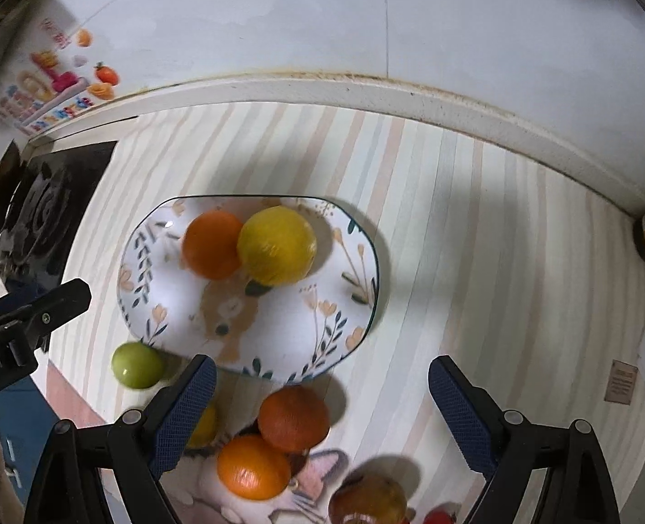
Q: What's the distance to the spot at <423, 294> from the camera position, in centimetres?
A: 23.5 cm, roughly.
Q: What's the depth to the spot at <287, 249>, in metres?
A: Maybe 0.200 m.
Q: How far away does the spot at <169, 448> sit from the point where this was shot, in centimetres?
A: It's 6.2 cm away.
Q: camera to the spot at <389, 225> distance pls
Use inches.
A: About 10.1 in.
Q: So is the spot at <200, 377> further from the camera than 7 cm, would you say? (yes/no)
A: Yes.
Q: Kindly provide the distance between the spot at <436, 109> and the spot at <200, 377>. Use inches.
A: Best guess: 12.5 in.
